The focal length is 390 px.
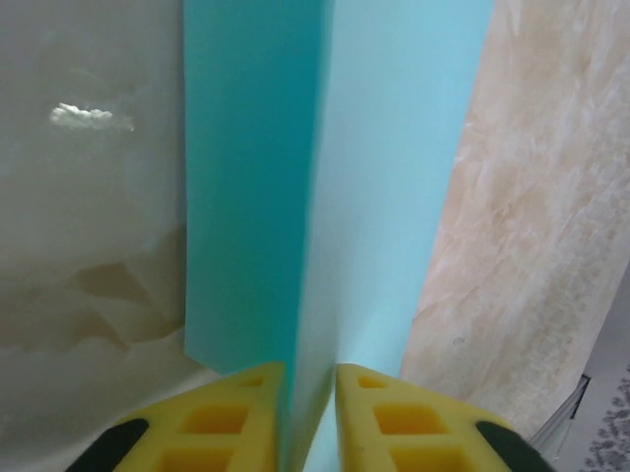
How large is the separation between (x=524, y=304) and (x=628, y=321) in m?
0.433

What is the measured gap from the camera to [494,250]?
0.194m

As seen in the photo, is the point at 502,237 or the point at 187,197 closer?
the point at 187,197

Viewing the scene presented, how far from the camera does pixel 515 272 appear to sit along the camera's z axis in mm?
226

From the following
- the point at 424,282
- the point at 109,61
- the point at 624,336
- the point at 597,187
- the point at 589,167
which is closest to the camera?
the point at 109,61

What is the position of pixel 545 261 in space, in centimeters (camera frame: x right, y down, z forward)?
(15.8, 1.5, 25.7)

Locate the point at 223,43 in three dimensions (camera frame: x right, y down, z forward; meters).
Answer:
(-0.014, -0.033, 0.066)

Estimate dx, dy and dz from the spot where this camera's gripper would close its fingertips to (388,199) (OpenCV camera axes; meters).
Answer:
(0.019, -0.044, 0.003)

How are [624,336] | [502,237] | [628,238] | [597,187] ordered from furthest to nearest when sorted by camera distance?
1. [624,336]
2. [628,238]
3. [597,187]
4. [502,237]

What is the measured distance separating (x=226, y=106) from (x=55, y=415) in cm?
7.1

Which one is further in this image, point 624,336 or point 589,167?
point 624,336

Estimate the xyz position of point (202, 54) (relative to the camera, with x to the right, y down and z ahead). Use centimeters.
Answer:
(-1.9, -3.3, 6.8)

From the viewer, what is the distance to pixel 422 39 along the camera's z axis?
88mm

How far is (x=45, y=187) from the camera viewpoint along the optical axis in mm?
64

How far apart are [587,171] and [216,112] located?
0.270 meters

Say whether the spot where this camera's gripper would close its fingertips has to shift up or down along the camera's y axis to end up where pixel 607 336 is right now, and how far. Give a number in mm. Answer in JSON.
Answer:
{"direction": "down", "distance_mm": 110}

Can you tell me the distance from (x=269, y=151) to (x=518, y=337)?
0.273m

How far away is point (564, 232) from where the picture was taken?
0.263 m

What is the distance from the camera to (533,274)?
0.811 feet

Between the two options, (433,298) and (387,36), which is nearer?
(387,36)

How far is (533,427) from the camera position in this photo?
1.408ft

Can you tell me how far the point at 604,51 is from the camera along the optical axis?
0.202 meters

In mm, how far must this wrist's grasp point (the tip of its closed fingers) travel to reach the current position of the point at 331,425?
16

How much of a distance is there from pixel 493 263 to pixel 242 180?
0.552ft

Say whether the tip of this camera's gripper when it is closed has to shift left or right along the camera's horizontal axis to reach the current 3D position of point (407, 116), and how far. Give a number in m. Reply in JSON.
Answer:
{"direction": "right", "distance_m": 0.022}

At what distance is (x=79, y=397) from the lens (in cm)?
8.0

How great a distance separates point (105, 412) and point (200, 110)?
0.069m
